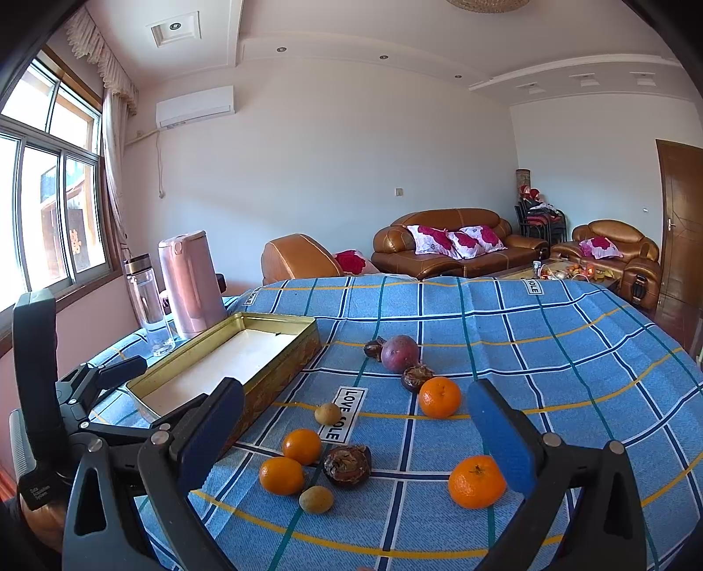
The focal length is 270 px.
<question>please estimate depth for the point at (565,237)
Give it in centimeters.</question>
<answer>Looks like 307.2 centimeters.</answer>
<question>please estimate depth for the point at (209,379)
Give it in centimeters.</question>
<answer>Looks like 37.0 centimeters.</answer>
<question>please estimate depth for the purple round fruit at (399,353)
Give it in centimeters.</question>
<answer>Looks like 33.7 centimeters.</answer>
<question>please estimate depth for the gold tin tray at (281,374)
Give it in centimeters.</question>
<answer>Looks like 34.3 centimeters.</answer>
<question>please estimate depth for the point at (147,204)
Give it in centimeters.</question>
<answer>Looks like 190.2 centimeters.</answer>
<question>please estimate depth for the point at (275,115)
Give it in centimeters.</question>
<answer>Looks like 214.8 centimeters.</answer>
